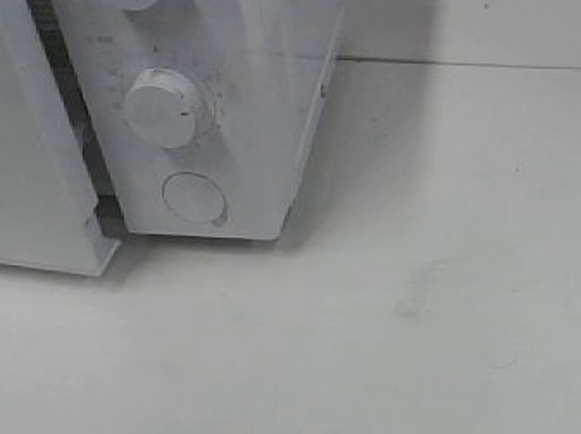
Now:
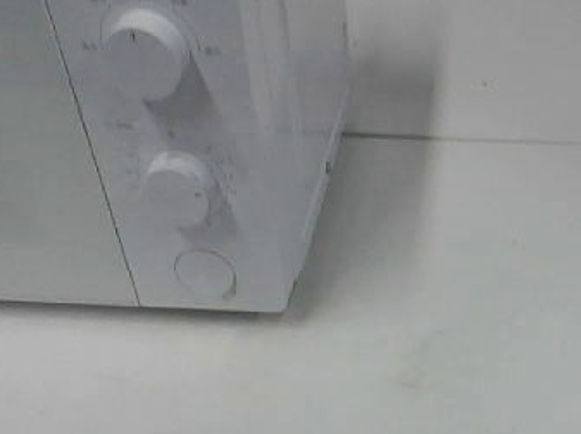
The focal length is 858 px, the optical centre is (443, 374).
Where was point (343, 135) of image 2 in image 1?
[339, 58]
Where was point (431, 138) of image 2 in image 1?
[431, 62]
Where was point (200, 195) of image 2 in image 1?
[187, 114]
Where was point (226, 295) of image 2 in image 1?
[217, 221]
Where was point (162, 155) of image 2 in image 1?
[146, 72]
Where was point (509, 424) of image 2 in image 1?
[509, 357]
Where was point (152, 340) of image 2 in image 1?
[142, 269]
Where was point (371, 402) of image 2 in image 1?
[367, 333]
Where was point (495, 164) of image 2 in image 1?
[497, 89]
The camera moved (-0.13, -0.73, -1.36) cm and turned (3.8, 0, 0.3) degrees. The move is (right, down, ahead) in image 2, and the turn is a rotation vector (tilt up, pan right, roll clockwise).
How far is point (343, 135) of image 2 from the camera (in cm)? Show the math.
Same point in image 1: (339, 58)
Lens distortion: small
Without the rotation = (339, 58) rotated by (-3.8, 0, -0.3) degrees = (340, 122)
Parallax in y = 122 - 135 = -13 px
Pixels from centre = 122 - 374 = -252 px
Depth = (focal length * move down - pixels from centre * move ahead) / parallax = (858 * (-0.73) - (-252) * (-1.36)) / (-13) = (-626.34 - 342.72) / (-13) = -969.06 / (-13) = 74.5 cm
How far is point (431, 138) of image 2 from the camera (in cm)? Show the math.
Same point in image 1: (431, 62)
Lens distortion: small
Without the rotation = (431, 62) rotated by (-3.8, 0, -0.3) degrees = (430, 125)
Parallax in y = 125 - 138 = -13 px
Pixels from centre = 125 - 374 = -249 px
Depth = (focal length * move down - pixels from centre * move ahead) / parallax = (858 * (-0.73) - (-249) * (-1.36)) / (-13) = (-626.34 - 338.64) / (-13) = -964.98 / (-13) = 74.2 cm
